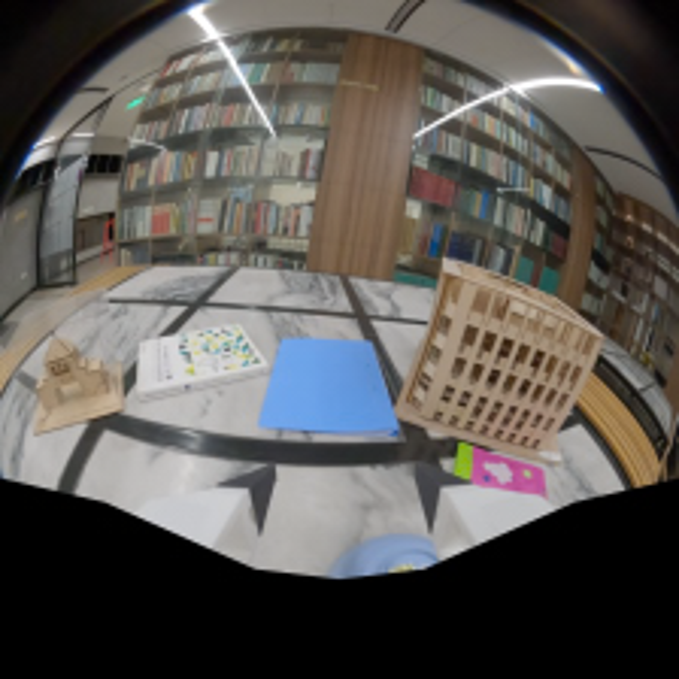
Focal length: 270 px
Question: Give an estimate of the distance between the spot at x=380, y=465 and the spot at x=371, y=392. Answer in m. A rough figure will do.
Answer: 0.18

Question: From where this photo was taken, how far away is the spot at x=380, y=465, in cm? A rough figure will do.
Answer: 37

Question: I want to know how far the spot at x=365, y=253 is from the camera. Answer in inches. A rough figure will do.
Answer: 81

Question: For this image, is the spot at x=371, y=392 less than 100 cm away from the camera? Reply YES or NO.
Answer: YES.

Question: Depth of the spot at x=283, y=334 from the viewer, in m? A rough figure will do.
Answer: 0.71

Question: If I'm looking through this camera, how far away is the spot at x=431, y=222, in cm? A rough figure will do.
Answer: 206

